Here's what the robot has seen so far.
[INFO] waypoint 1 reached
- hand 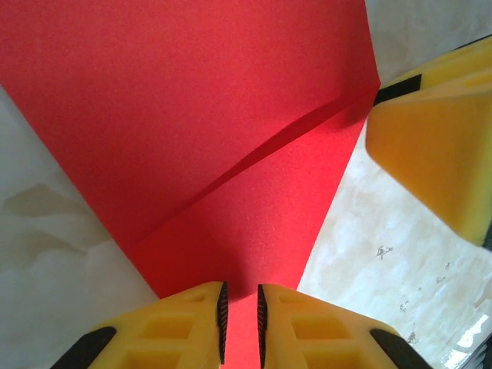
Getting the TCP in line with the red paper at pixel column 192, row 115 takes one inch left and two inches up.
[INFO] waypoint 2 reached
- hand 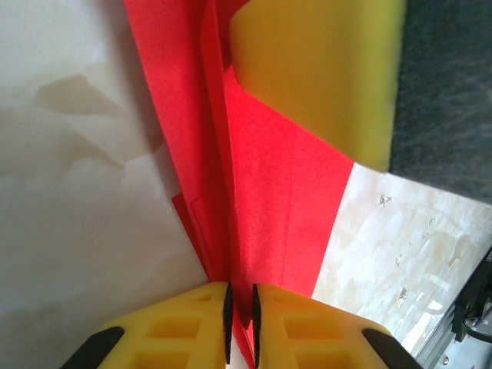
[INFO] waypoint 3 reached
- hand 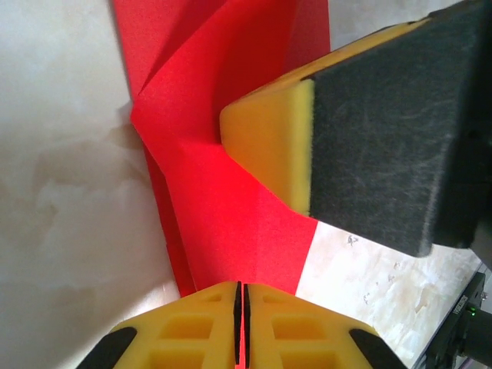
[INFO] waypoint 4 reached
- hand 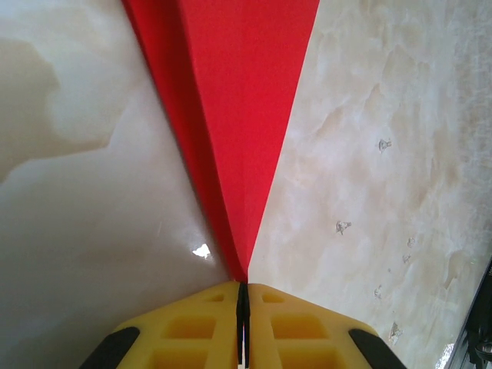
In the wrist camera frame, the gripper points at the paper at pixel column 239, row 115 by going up.
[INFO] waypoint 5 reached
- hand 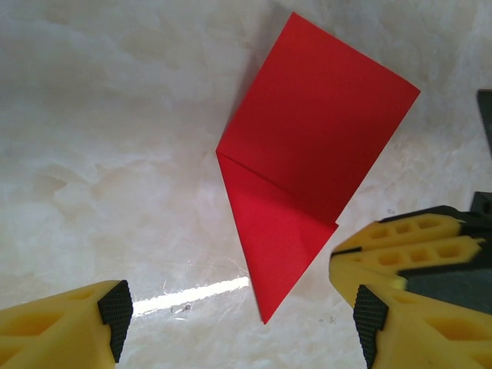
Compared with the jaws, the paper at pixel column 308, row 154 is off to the right.
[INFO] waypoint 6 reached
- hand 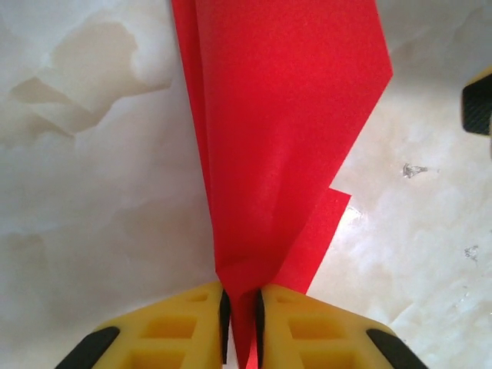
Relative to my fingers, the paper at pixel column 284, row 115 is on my right.
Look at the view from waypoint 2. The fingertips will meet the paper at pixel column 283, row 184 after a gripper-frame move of one inch right, one inch up and one inch forward.
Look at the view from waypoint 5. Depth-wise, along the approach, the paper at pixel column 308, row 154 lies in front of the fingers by five inches.
